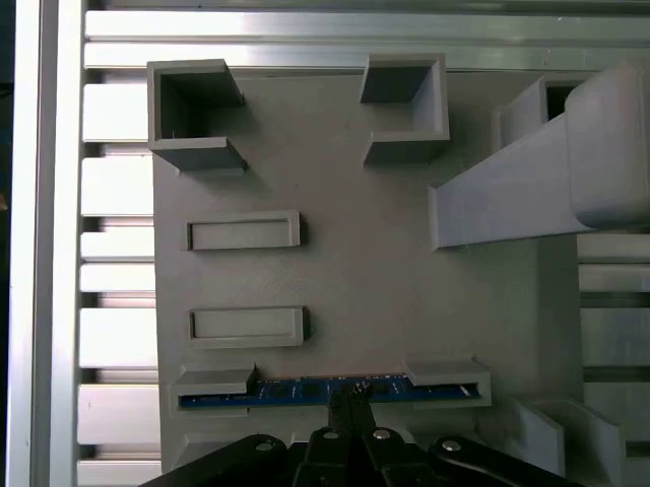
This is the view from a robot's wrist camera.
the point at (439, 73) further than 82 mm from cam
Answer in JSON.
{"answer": true}
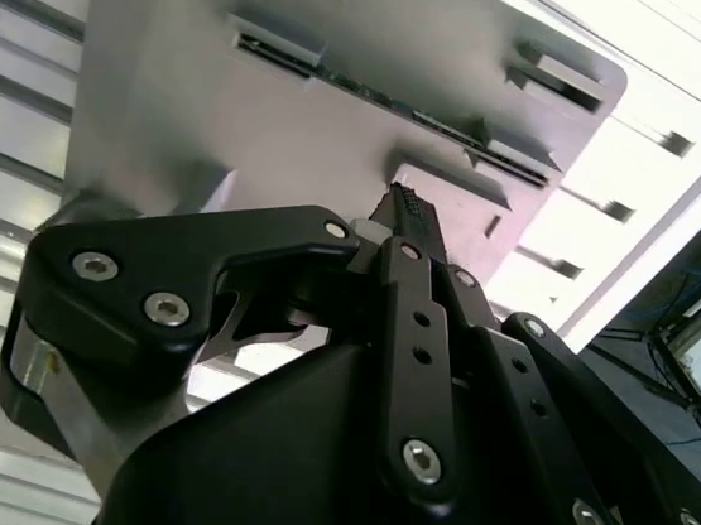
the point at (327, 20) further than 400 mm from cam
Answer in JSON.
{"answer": false}
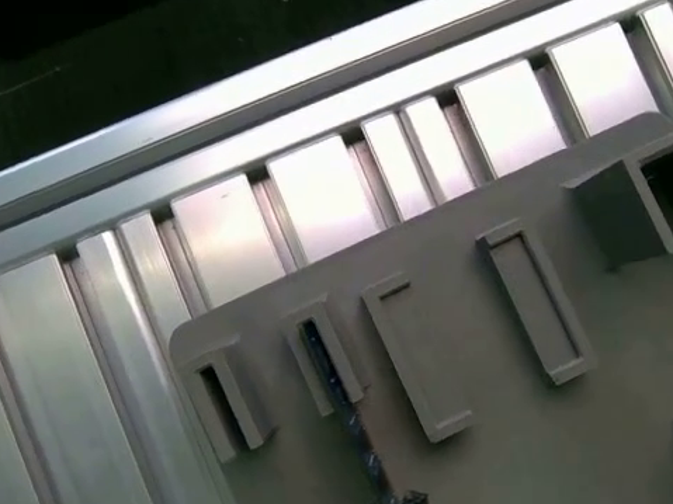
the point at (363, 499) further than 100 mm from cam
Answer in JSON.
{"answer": true}
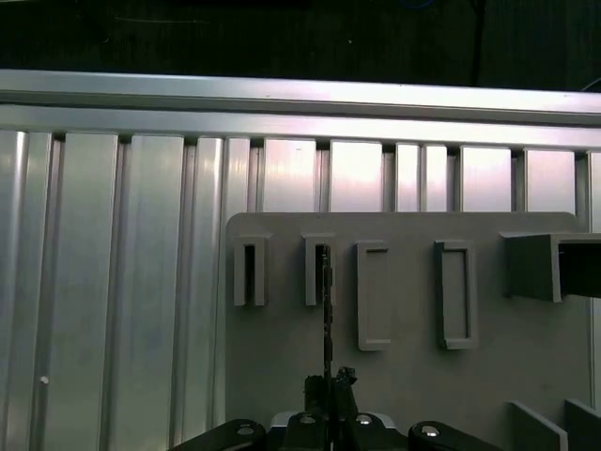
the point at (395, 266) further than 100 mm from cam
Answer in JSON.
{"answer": true}
